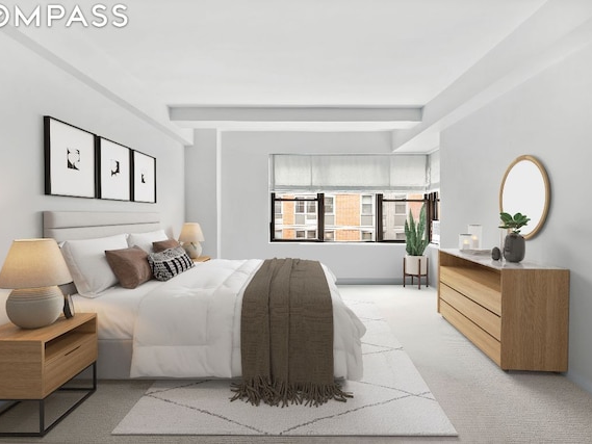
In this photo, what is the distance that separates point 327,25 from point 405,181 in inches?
170

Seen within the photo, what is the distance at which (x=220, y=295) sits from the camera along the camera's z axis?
2.92m

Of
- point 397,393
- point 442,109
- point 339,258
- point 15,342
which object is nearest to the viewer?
point 15,342

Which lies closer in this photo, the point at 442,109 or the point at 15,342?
the point at 15,342

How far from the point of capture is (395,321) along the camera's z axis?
4.56m

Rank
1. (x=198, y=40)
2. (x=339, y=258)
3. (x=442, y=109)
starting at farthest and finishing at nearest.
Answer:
1. (x=339, y=258)
2. (x=442, y=109)
3. (x=198, y=40)

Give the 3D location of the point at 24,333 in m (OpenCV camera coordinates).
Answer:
(-1.49, 0.61, 2.29)

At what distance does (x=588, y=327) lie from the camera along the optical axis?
286cm

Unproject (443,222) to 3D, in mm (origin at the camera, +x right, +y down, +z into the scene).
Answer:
(2024, 0, 5792)

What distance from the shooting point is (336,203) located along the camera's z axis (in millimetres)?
7196

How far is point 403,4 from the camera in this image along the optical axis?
2.78 metres

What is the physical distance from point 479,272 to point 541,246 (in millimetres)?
840

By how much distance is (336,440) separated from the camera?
2217 millimetres

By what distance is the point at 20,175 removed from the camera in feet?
8.86

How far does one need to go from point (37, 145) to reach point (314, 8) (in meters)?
2.11

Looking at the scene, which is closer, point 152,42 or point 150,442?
point 150,442

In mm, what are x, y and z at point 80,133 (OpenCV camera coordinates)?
(-1741, -715, 3367)

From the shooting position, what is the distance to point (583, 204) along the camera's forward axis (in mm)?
2913

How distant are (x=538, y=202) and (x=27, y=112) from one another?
3.86m

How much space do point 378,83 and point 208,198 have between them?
3188mm

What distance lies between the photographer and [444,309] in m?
4.57

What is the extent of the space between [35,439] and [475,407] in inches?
98.9
